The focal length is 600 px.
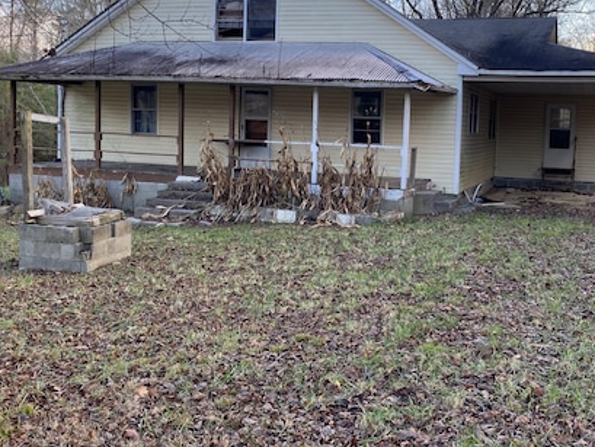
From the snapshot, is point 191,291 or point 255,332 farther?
point 191,291

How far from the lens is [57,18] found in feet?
19.9

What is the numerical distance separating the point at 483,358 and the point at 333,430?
152 centimetres

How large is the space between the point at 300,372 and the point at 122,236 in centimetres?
477

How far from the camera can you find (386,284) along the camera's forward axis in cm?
692

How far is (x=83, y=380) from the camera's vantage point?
468 centimetres

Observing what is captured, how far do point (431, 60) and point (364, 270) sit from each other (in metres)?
6.82

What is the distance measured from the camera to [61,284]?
7.42m

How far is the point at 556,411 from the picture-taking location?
12.5 ft

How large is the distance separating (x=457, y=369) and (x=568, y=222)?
24.7ft

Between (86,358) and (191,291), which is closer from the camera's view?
(86,358)

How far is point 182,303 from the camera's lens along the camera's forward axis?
6.49 meters

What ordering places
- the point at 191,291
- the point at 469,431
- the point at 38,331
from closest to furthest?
the point at 469,431 < the point at 38,331 < the point at 191,291

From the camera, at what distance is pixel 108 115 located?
15.7m

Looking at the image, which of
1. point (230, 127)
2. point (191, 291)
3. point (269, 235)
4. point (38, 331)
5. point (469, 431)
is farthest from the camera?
point (230, 127)

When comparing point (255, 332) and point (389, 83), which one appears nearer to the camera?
point (255, 332)

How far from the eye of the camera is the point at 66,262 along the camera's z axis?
799 cm

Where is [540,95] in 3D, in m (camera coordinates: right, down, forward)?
(6.89, -3.62, 16.28)

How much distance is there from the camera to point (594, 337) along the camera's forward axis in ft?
16.5

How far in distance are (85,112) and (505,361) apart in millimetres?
13983

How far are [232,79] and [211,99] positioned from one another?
3.04 meters

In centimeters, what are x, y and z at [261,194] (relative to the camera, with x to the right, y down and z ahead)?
(-70, -58, 1197)

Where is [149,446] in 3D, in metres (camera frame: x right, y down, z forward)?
(-0.85, 1.29, 3.75)
